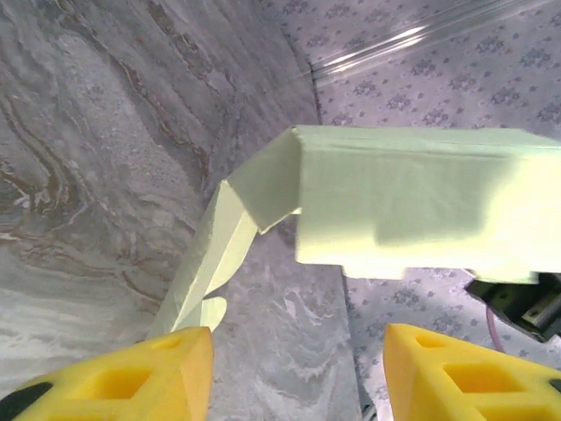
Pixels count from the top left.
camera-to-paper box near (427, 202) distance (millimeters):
117
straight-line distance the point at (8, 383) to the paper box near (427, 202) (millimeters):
217
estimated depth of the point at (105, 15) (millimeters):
297
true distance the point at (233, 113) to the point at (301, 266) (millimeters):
233
